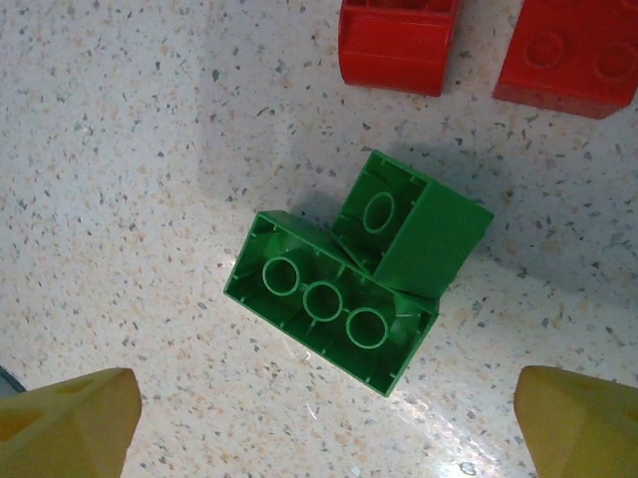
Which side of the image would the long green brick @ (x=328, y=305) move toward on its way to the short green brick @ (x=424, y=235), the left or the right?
right
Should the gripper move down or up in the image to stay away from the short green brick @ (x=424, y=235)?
down
